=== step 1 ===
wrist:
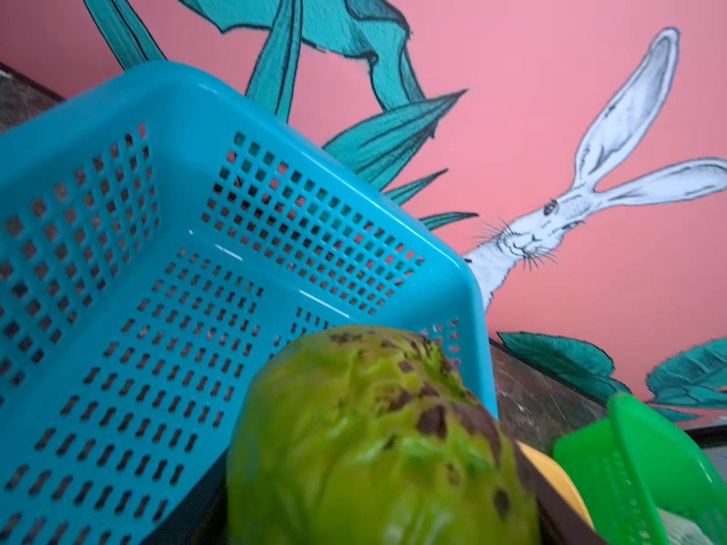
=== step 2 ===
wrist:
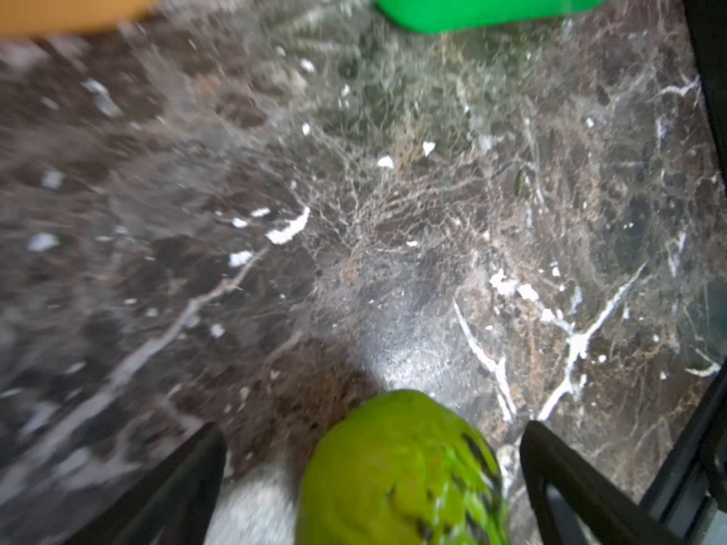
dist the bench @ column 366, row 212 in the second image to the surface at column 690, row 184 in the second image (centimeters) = 32
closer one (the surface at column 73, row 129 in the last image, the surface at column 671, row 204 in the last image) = surface at column 73, row 129 in the last image
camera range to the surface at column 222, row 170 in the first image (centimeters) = 21
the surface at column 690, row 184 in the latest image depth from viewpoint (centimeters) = 27
